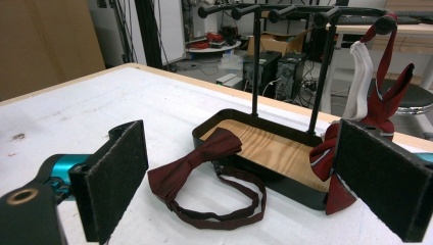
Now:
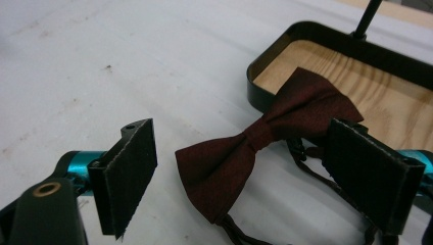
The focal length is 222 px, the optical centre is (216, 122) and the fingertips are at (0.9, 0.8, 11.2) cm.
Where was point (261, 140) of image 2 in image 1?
[195, 159]
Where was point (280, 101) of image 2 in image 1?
[206, 141]
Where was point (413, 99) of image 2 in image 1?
[284, 145]
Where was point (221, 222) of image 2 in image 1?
[169, 201]
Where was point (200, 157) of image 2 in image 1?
[162, 171]
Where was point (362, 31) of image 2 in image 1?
[254, 111]
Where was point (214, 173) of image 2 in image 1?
[169, 176]
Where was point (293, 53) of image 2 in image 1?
[223, 125]
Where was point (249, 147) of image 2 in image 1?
[188, 162]
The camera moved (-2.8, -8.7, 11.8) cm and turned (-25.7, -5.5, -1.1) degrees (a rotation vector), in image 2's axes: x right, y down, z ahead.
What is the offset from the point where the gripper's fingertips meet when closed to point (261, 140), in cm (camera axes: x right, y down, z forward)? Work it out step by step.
In image 1: (195, 159)
Lens distortion: small
With the camera's turn undone = (195, 159) rotated by (25.7, 5.5, 1.1) degrees = (217, 57)
Parallax in y = 57 - 140 = -83 px
Pixels from centre = 57 - 122 = -65 px
Depth = (focal length * move down - pixels from centre * move ahead) / parallax = (222 * (-8.7) - (-65) * 11.8) / (-83) = (-1931.4 - (-767)) / (-83) = -1164.4 / (-83) = 14.0 cm
Right of the camera = (x - centre x) * depth / focal length = (261 - 216) * 14.0 / 222 = 2.8 cm
Down from the camera = (y - centre y) * depth / focal length = (140 - 122) * 14.0 / 222 = 1.1 cm
From the fingertips = (right, down, depth) - fingertips = (2.8, 1.1, 14.0) - (0.9, 0.8, 11.2) = (1.9, 0.3, 2.8) cm
Would the fingertips close on that exact spot? no
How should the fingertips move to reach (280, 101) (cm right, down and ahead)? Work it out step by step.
In image 1: (206, 141)
Lens distortion: small
With the camera's turn undone = (206, 141) rotated by (25.7, 5.5, 1.1) degrees = (228, 38)
Parallax in y = 38 - 101 = -63 px
Pixels from centre = 38 - 122 = -84 px
Depth = (focal length * move down - pixels from centre * move ahead) / parallax = (222 * (-8.7) - (-84) * 11.8) / (-63) = (-1931.4 - (-991.2)) / (-63) = -940.2 / (-63) = 14.9 cm
Right of the camera = (x - centre x) * depth / focal length = (280 - 216) * 14.9 / 222 = 4.3 cm
Down from the camera = (y - centre y) * depth / focal length = (101 - 122) * 14.9 / 222 = -1.4 cm
From the fingertips = (right, down, depth) - fingertips = (4.3, -1.4, 14.9) - (0.9, 0.8, 11.2) = (3.4, -2.2, 3.7) cm
Would the fingertips close on that exact spot? no
